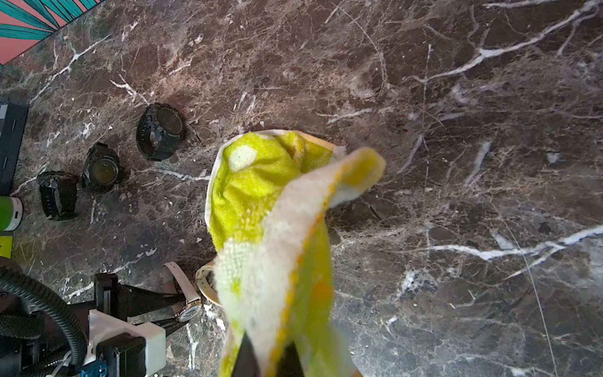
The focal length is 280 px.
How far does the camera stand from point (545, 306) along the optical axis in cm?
25.4

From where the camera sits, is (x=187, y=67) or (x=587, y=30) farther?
(x=187, y=67)

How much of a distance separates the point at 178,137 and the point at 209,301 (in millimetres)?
203

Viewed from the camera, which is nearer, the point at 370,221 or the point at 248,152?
the point at 370,221

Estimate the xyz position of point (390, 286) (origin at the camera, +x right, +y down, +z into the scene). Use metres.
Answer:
(0.083, 0.087, 0.286)

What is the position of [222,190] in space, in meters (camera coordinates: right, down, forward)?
(-0.097, 0.002, 0.329)

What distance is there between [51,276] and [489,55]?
0.677 metres

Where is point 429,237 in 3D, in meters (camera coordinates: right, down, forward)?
(0.116, 0.041, 0.282)

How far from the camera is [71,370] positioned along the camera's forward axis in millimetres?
214

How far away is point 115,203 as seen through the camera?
40.6cm

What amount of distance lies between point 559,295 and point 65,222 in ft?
2.104

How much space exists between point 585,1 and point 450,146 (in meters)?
0.152

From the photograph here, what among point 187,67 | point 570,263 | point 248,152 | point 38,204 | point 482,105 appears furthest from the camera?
point 38,204

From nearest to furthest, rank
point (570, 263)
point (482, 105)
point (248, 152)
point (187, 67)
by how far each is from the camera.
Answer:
point (570, 263) → point (482, 105) → point (248, 152) → point (187, 67)

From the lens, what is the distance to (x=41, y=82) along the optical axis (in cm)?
50.9

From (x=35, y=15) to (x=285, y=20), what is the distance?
577 mm

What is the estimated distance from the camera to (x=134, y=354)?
20.7cm

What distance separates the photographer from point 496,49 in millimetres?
284

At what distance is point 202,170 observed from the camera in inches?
14.38

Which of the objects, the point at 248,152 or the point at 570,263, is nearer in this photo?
the point at 570,263

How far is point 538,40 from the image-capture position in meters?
0.275

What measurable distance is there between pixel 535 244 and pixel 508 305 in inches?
2.02

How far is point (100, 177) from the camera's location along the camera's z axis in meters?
0.380
